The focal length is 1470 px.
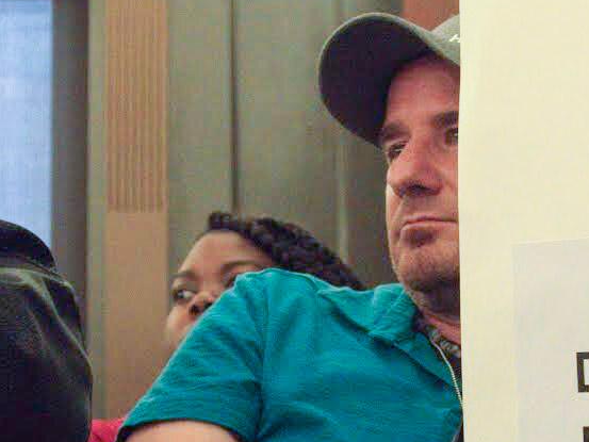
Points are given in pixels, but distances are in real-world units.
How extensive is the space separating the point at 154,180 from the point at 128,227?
7.0 inches

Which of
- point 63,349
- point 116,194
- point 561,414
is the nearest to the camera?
point 561,414

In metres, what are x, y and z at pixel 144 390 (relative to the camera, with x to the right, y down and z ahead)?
(-0.49, 0.55, 4.83)

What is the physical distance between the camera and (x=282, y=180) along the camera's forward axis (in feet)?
16.1

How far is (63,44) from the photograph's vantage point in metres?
5.14

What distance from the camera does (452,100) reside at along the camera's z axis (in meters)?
1.58

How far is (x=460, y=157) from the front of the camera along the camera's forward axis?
1.02m

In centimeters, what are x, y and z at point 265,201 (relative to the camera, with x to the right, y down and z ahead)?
(-9, -6, 490)

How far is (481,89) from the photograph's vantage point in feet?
3.41

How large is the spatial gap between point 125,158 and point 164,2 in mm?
551

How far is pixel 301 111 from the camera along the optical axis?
4954 millimetres

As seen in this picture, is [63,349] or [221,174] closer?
[63,349]

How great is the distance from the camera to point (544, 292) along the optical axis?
99 centimetres

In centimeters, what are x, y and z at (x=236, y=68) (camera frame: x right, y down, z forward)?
(-19, -50, 499)

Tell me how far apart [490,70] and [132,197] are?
3.89 meters

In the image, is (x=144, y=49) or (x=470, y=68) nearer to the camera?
(x=470, y=68)

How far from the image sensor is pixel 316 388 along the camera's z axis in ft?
4.76

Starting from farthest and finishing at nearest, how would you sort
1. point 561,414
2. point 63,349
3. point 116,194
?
1. point 116,194
2. point 63,349
3. point 561,414

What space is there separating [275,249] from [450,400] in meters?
1.81

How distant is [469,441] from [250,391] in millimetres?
483

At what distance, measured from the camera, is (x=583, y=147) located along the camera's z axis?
1001mm

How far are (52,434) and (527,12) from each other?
2.08 feet
